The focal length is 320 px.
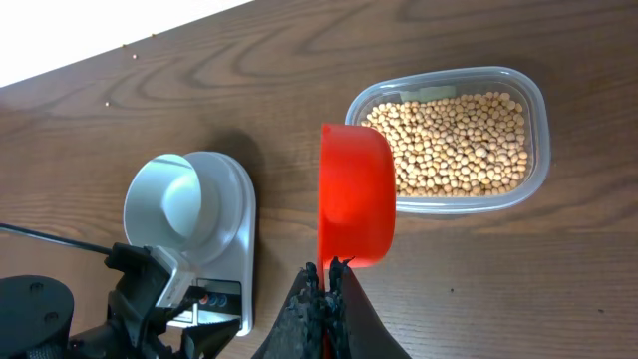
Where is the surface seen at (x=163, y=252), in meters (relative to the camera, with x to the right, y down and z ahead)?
(-0.133, 0.066, 0.283)

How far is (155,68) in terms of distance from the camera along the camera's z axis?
0.54 m

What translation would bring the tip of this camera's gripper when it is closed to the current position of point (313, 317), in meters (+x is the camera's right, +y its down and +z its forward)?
(0.000, -0.005, -0.025)

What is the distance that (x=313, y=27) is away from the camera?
1.413 ft

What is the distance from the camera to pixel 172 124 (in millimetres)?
499

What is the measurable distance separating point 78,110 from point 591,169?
0.78m

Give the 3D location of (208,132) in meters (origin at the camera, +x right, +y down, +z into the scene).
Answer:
(-0.155, -0.066, 0.467)

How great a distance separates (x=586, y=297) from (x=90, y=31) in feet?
2.53

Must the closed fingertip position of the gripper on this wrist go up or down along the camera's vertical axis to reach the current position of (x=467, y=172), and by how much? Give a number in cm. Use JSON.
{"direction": "up", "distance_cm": 4.0}

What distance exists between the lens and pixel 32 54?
630 mm

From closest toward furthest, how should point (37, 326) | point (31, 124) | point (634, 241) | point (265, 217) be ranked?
point (37, 326) → point (634, 241) → point (265, 217) → point (31, 124)

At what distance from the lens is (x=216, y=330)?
311 millimetres

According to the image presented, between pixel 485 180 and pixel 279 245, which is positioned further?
pixel 279 245

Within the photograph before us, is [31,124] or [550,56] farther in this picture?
[31,124]

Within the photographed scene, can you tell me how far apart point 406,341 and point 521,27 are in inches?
13.22

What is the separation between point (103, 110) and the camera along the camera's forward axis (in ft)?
1.90

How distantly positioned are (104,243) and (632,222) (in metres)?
0.65

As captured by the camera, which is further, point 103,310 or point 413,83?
point 103,310

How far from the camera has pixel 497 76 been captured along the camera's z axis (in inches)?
10.30

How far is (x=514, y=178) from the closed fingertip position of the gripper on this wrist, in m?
0.23

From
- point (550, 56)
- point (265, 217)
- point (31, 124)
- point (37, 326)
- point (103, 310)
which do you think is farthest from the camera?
point (31, 124)

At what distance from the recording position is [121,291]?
0.924 ft

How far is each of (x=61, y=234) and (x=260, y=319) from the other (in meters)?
0.42

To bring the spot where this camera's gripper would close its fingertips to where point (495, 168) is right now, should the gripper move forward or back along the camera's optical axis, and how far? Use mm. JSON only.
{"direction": "forward", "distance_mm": 166}

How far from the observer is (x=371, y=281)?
1.101 feet

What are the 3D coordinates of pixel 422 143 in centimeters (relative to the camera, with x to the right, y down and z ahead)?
(9.6, -3.1, 29.3)

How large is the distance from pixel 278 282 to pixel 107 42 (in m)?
0.55
